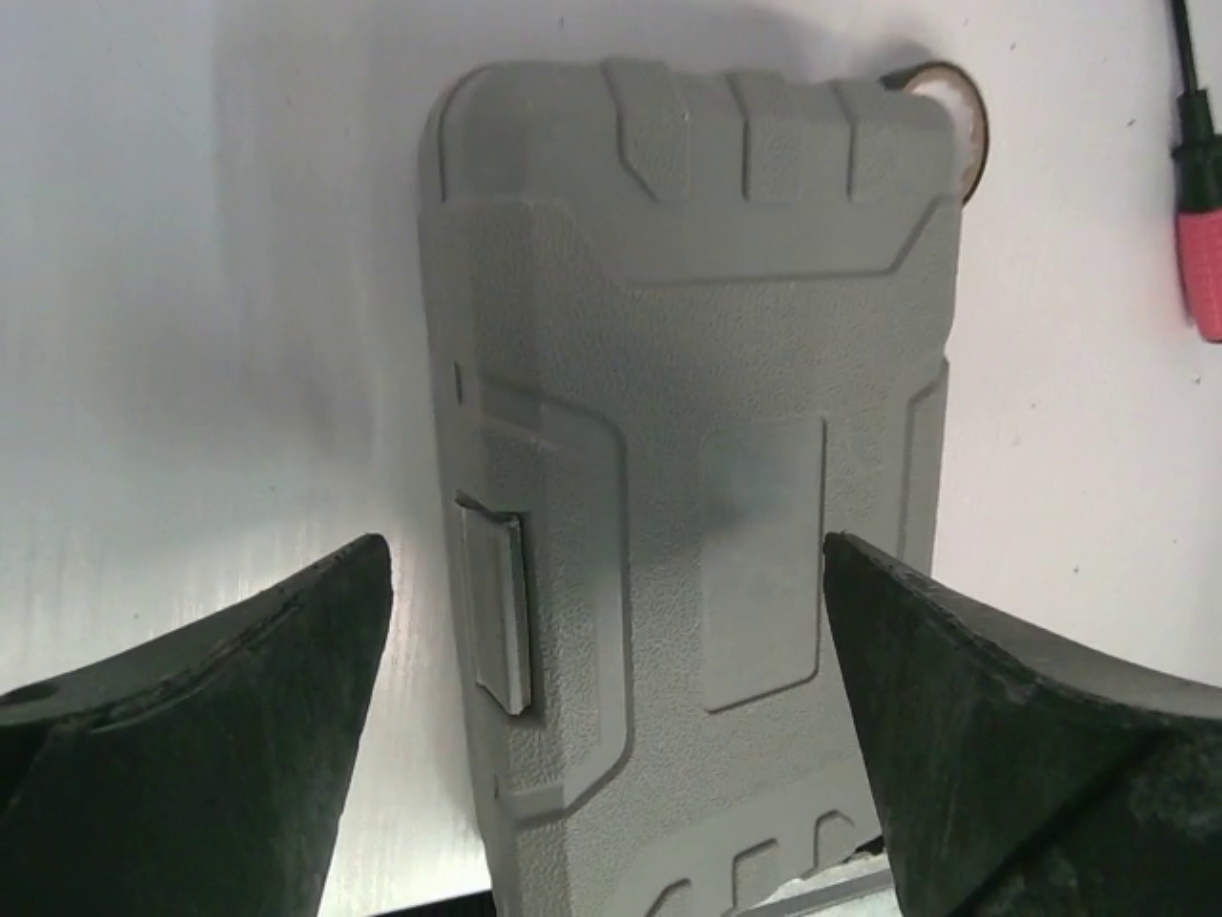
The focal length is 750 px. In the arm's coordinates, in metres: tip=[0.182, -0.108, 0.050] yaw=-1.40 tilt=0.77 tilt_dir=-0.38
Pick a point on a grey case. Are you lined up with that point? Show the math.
Grey case: pixel (707, 383)
Going straight down, the gripper lands at: (605, 552)
Gap right in the picture ≈ 0.019 m
Gap up in the picture ≈ 0.033 m
Picture right, in the arm's axes = (cos(yaw), sin(yaw)) = (cos(-1.40), sin(-1.40)) = (0.170, -0.985)
Picture up, in the arm's axes = (-sin(yaw), cos(yaw)) = (0.985, 0.170)
Move = gap right × picture right + gap up × picture up = 0.019 × (0.170, -0.985) + 0.033 × (0.985, 0.170) = (0.036, -0.013) m
Target = tip + move = (0.182, -0.108) + (0.036, -0.013) = (0.218, -0.121) m
Distance to move = √(0.036² + (-0.013)²) = 0.038 m
Lined up (within 0.02 m)? 0.038 ≥ 0.02, so no
